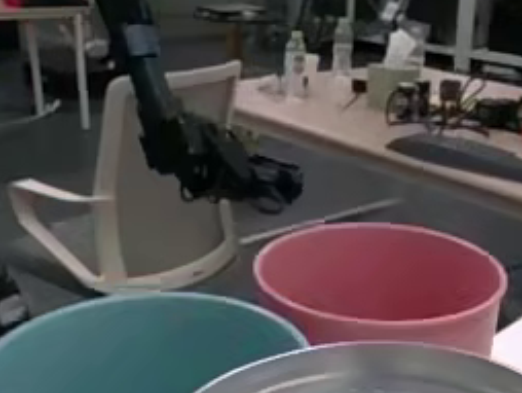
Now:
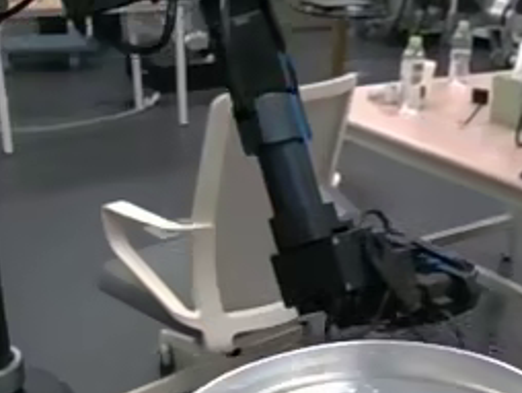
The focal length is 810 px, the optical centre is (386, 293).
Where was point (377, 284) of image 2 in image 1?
[214, 157]
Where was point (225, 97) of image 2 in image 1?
[122, 79]
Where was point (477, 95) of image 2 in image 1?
[357, 85]
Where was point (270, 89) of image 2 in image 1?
[132, 21]
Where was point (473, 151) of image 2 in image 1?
[348, 130]
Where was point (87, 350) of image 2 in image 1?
out of view
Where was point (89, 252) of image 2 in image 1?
out of view
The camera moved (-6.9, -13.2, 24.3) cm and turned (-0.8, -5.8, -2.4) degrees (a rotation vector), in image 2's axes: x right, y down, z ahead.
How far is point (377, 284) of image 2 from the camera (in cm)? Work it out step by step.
In image 1: (214, 157)
Lens distortion: small
Corrected for the turn = (214, 157) rotated by (0.8, 5.8, 2.4) degrees = (304, 142)
Shift in y = 142 - 284 = -142 px
Pixels from centre = 142 - 293 = -151 px
Depth = (focal length * move down - pixels from centre * move ahead) / shift = (810 * (-13.2) - (-151) * 24.3) / (-142) = (-10692 - (-3669.3)) / (-142) = -7022.7 / (-142) = 49.5 cm
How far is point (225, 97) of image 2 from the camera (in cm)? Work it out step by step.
In image 1: (122, 79)
Lens distortion: small
Corrected for the turn = (122, 79) rotated by (0.8, 5.8, 2.4) degrees = (218, 64)
Shift in y = 64 - 97 = -33 px
Pixels from centre = 64 - 293 = -229 px
Depth = (focal length * move down - pixels from centre * move ahead) / shift = (810 * (-13.2) - (-229) * 24.3) / (-33) = (-10692 - (-5564.7)) / (-33) = -5127.3 / (-33) = 155.4 cm
